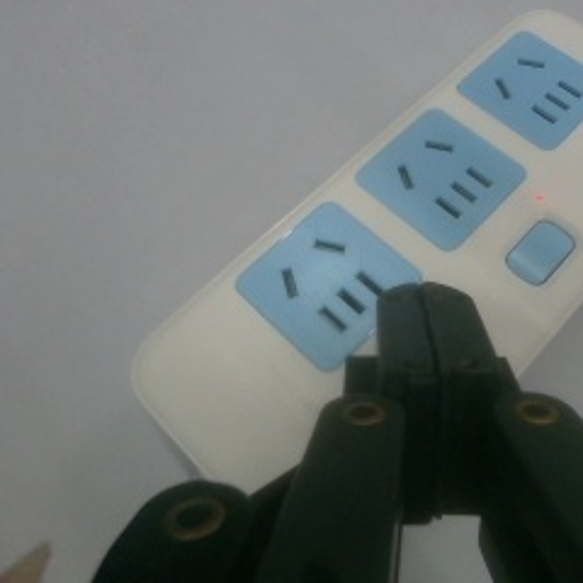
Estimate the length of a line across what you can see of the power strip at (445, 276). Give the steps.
True span ≈ 7.0 cm
Opposite edges: (349, 164), (523, 367)
Apparent span = √((523 − 349)² + (367 − 164)²) = 267 px
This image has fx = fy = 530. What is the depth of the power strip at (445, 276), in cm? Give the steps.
Depth = focal length × true span / apparent span = 530 × 7.0 / 267 = 13.9 cm
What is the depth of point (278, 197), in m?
0.17
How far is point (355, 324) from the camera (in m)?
0.13
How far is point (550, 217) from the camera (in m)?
0.14
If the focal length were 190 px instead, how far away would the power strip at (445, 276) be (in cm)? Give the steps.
Depth = focal length × true span / apparent span = 190 × 7.0 / 267 = 5.0 cm
